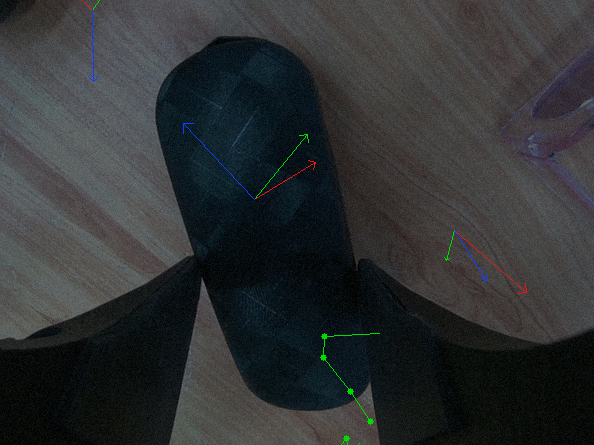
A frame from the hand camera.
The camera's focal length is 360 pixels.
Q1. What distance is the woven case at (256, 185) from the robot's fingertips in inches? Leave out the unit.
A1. 1.6

